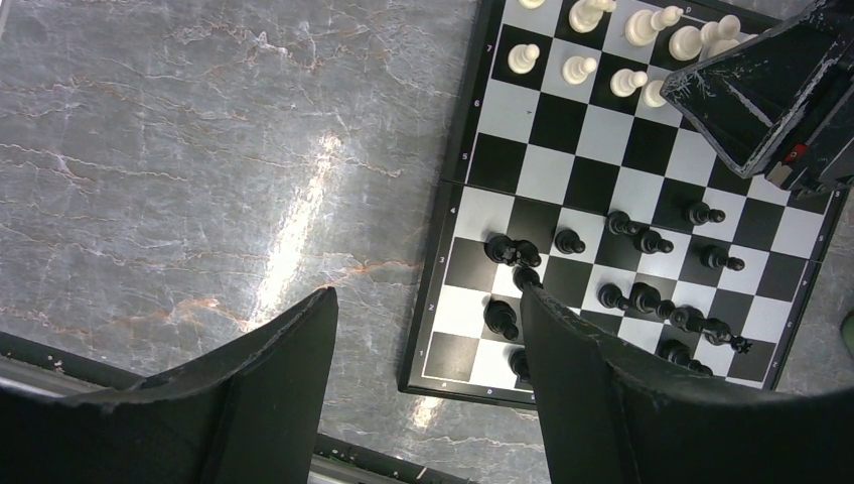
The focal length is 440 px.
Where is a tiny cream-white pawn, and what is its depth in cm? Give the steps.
Position in the image: (626, 80)
Edges: (610, 82), (646, 82)
Size in the image = 646 − 610 = 36 px
True size ≈ 2.1 cm
Depth = focal length × true size / size in the image = 440 × 2.1 / 36 = 25.7 cm
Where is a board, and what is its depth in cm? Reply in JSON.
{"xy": [567, 153], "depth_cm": 27.1}
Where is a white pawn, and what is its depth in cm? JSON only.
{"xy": [579, 66], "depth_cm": 25.0}
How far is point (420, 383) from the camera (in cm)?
28.9
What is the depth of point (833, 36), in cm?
16.5
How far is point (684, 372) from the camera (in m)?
0.08
